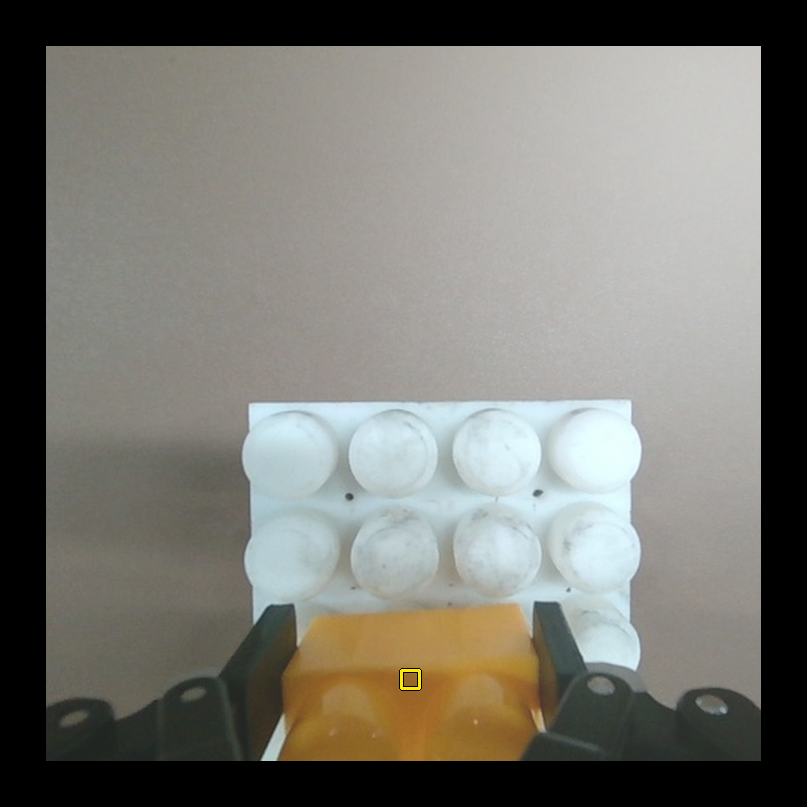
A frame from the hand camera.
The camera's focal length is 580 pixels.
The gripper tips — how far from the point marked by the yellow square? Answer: about 2.5 cm
